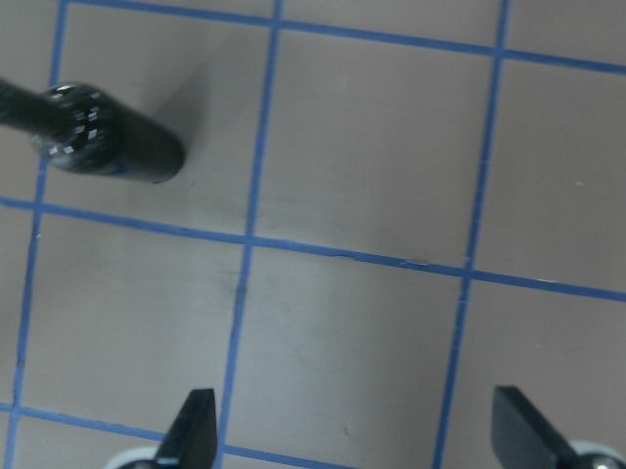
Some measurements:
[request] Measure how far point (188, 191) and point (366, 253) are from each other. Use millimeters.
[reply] 207 mm
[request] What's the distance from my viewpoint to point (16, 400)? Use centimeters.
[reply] 51.5 cm
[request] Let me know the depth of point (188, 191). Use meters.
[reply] 0.499 m
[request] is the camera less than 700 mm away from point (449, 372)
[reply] Yes
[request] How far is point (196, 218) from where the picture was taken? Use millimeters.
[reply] 500 mm
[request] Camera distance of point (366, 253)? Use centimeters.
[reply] 49.2 cm
